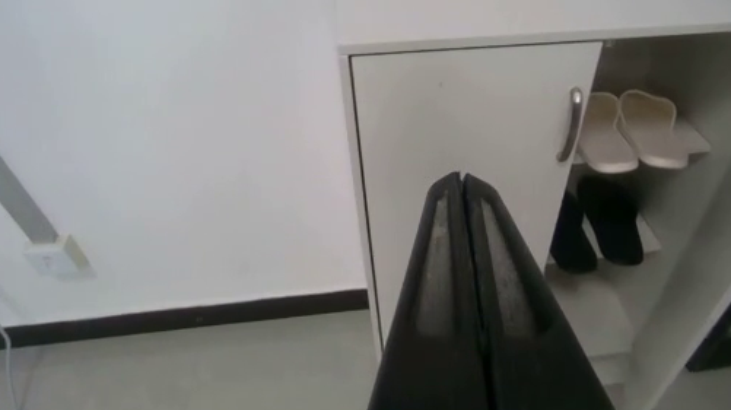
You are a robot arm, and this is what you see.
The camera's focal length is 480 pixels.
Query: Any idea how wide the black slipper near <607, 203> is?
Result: Something like 83 millimeters.
